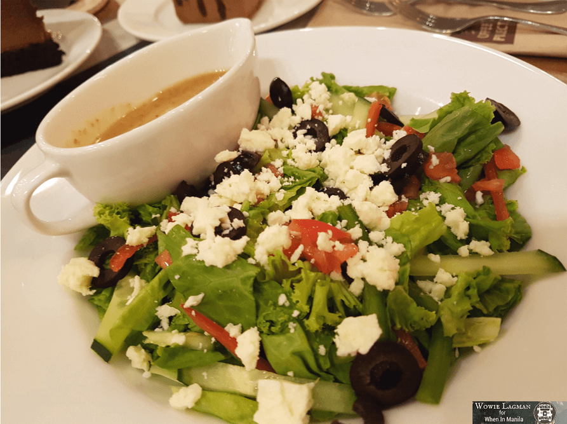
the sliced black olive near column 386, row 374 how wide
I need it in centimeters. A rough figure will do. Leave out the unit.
2
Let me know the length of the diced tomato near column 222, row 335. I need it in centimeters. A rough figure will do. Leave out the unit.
4
